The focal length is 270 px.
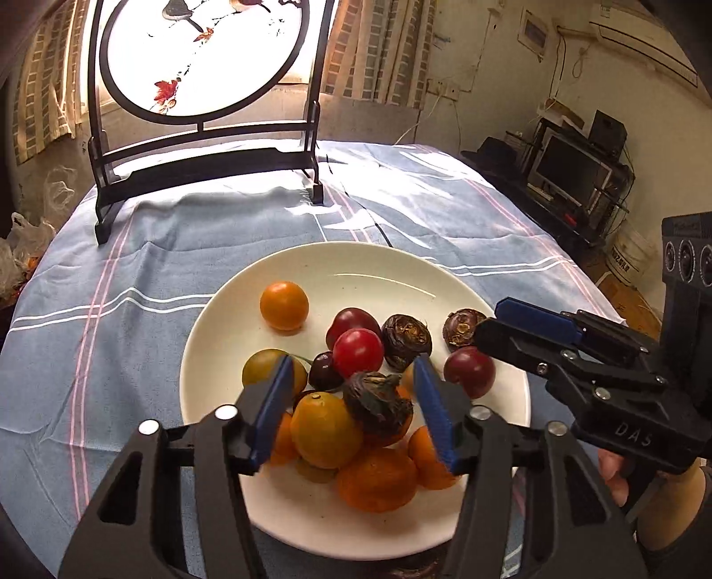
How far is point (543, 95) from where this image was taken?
1005mm

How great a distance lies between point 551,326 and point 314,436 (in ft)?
0.48

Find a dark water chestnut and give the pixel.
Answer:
(378, 403)

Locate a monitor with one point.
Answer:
[574, 169]

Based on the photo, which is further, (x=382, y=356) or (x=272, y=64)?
(x=272, y=64)

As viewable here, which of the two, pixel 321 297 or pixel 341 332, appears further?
pixel 321 297

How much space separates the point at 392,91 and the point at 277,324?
1.00 meters

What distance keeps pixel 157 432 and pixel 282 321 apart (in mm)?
141

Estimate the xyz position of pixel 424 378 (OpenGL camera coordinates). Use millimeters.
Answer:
(28, -34, -102)

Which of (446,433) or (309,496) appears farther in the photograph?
(309,496)

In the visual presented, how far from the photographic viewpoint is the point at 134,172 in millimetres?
285

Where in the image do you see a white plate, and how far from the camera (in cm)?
[356,254], 26.1 cm

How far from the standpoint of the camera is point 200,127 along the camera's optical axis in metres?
0.29

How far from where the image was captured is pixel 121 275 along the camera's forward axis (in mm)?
221

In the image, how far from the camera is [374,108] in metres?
0.96

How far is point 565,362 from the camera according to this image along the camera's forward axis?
0.287 feet

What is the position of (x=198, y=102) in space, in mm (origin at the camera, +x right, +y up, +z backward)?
(-215, 265, -267)

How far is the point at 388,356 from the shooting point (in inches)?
7.81

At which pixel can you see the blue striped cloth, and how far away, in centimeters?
[133, 249], 25.1 centimeters

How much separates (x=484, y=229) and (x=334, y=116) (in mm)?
868

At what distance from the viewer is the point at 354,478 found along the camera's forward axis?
4.53 inches
